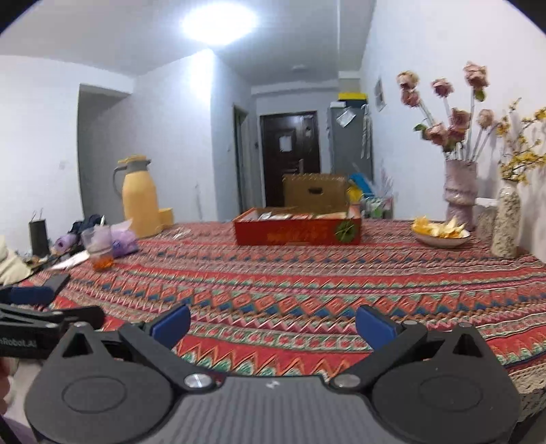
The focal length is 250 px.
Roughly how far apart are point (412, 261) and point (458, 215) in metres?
0.404

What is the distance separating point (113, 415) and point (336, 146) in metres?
3.436

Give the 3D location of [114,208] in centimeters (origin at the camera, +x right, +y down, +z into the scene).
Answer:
(-256.4, -61.0, 346.8)

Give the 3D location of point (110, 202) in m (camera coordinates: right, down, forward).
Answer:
(-2.674, -0.717, 3.462)

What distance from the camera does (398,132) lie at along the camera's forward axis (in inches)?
67.91

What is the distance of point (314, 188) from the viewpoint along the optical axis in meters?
1.506

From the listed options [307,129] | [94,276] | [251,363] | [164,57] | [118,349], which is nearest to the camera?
[118,349]

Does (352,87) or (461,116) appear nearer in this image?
(461,116)

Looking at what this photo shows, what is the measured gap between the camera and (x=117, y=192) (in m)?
3.307

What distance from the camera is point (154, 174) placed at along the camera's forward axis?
3.164 metres

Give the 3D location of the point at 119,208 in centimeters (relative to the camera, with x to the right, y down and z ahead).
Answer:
(-245.5, -60.6, 344.8)

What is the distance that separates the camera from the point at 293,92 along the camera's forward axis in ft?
14.644

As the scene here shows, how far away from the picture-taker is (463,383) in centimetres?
4.4

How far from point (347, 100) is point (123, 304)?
3.535 m

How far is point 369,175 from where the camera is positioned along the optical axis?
3.085m

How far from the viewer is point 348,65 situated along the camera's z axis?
9.672 ft

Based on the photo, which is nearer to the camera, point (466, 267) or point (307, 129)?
point (466, 267)

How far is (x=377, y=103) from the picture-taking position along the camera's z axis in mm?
2212

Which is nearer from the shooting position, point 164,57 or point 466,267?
point 466,267

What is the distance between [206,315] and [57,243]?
2336 millimetres

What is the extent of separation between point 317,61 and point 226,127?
1875 millimetres

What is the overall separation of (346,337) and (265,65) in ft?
14.172

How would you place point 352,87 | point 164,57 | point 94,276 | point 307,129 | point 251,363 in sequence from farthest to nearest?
point 307,129, point 352,87, point 164,57, point 94,276, point 251,363
